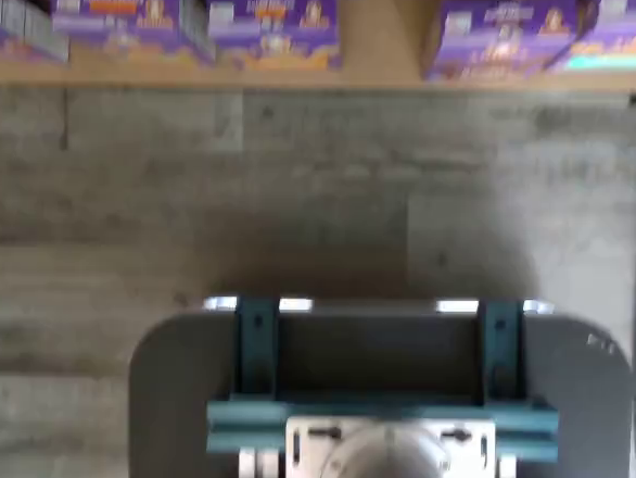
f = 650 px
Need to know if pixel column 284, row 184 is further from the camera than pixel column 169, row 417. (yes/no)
yes
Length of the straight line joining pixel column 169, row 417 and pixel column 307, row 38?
42.6 cm
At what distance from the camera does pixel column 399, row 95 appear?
About 96.1 cm.
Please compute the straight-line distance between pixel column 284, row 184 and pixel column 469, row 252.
29.4 cm or so.
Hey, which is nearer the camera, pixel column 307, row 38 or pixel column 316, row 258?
Pixel column 307, row 38 is nearer.
